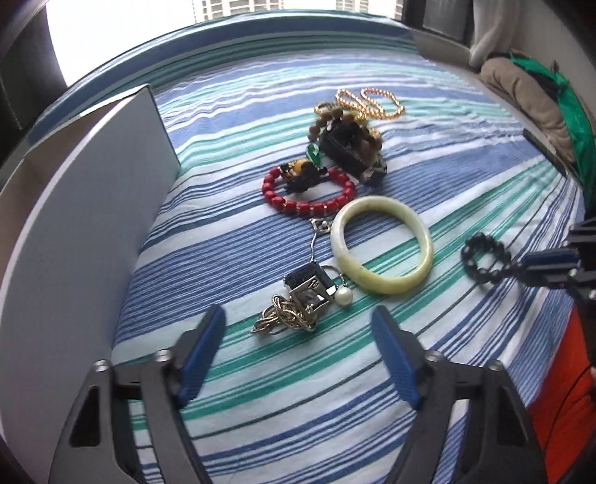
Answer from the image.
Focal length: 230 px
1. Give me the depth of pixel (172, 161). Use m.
0.196 m.
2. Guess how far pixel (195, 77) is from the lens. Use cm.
39.3 cm.
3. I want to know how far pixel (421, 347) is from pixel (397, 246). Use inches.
3.9 in.
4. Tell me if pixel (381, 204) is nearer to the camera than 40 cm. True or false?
True.
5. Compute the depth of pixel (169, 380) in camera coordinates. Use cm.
6.1 cm.
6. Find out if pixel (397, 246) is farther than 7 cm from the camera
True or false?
True.
